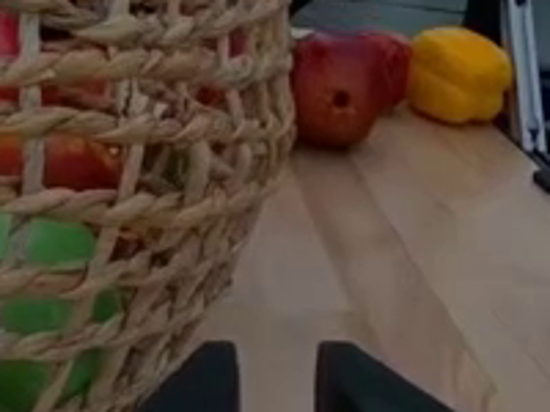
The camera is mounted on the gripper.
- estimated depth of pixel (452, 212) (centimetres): 54.2
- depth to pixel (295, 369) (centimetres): 37.1
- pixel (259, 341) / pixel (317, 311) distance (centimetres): 4.0
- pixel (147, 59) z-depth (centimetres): 23.7
